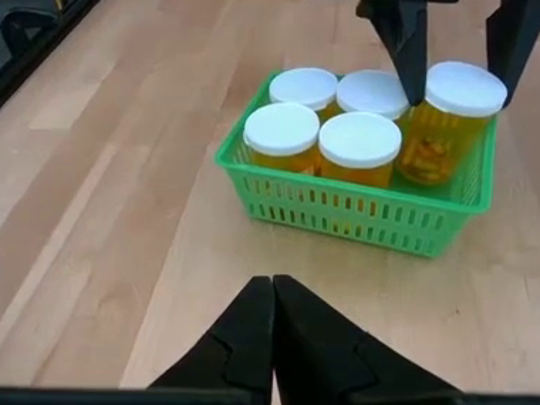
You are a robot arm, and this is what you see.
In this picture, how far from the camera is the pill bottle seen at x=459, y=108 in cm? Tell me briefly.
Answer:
Estimated at 25.8 centimetres.
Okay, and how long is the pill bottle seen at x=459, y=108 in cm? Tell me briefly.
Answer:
Probably 7.6 centimetres.
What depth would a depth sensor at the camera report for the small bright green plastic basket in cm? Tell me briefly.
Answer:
Somewhere near 25.2 centimetres.
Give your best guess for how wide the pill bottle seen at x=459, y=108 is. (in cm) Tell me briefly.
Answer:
The pill bottle seen at x=459, y=108: about 4.1 centimetres.
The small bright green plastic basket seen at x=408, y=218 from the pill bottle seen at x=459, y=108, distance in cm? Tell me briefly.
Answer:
Around 7.0 centimetres, point to point.
